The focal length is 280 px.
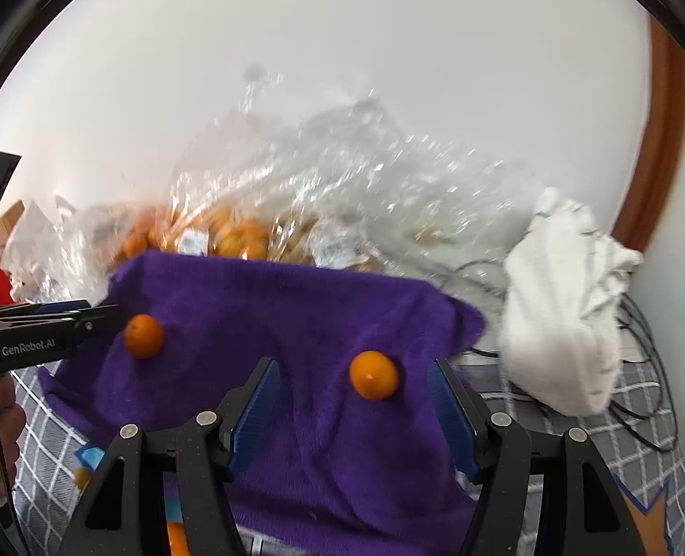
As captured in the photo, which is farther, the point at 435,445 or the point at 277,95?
the point at 277,95

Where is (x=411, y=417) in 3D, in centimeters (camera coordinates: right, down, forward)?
(4.4, 9.1, 16.4)

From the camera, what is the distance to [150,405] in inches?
6.92

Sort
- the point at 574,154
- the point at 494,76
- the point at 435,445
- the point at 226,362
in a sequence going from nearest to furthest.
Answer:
the point at 435,445, the point at 226,362, the point at 494,76, the point at 574,154

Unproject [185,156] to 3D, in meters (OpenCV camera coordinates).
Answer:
(-0.202, -0.158, 0.298)

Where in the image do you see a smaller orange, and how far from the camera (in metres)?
(373, 375), 0.180 metres

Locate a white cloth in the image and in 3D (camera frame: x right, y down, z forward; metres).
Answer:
(562, 327), at (0.161, 0.034, 0.158)

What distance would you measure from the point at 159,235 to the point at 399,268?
32.0 centimetres

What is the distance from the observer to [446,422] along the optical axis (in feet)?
0.26

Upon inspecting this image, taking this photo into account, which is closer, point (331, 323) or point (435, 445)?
point (435, 445)

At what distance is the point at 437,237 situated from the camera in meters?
0.30

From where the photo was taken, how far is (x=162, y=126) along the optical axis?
0.32 meters

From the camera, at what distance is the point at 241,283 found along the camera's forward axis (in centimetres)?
26.3

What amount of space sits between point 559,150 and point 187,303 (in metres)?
0.50

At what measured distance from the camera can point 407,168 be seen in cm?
27.2

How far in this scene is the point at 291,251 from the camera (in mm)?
279

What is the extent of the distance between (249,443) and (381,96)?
34.6 cm

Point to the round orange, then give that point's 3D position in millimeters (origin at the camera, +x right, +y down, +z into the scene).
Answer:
[142,336], at (-175, 49, 197)

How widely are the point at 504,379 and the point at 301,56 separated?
396 mm

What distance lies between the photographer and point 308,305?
9.99 inches
